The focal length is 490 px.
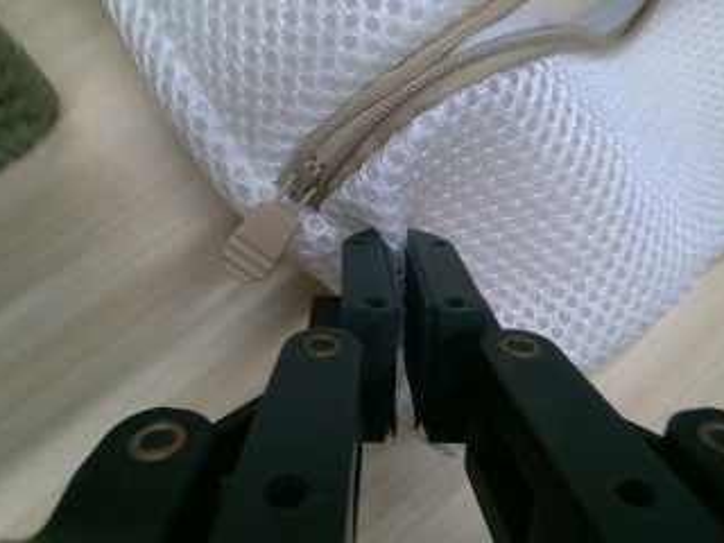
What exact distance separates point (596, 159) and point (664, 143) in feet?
0.12

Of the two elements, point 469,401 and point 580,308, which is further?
point 580,308

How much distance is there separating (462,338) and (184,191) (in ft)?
0.26

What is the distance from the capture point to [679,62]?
14.6 centimetres

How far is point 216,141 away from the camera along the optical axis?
0.10m

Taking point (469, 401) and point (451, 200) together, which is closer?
point (469, 401)

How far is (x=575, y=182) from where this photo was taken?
11.9cm

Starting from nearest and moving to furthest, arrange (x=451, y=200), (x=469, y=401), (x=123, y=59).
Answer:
1. (x=469, y=401)
2. (x=451, y=200)
3. (x=123, y=59)

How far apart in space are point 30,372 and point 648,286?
145 mm

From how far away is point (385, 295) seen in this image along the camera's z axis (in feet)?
0.25

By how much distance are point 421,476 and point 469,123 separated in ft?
0.27

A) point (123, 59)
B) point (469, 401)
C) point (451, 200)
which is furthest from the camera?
point (123, 59)

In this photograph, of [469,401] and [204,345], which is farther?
[204,345]

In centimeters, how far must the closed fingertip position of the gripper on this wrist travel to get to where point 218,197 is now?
5.1

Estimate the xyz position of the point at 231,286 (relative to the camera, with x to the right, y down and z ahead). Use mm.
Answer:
(-31, 4, 119)

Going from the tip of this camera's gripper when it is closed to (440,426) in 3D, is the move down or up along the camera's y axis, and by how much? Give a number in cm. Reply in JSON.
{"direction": "down", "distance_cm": 2.3}

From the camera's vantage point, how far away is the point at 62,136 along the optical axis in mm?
117

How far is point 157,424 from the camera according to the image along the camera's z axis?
0.06m

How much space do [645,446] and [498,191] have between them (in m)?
0.06

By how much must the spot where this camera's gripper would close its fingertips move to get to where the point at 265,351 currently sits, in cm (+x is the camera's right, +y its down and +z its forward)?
(-3.3, 1.7, 0.7)

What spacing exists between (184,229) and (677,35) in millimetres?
153

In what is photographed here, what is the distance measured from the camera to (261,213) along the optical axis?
91mm

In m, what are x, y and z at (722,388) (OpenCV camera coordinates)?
(0.103, 0.033, 0.139)

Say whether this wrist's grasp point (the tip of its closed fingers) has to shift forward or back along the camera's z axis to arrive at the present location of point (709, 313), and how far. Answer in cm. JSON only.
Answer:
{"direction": "forward", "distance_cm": 3.0}

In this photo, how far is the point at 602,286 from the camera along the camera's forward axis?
114mm

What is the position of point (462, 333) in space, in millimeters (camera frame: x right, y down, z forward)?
(15, 9, 75)

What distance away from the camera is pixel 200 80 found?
0.10 meters
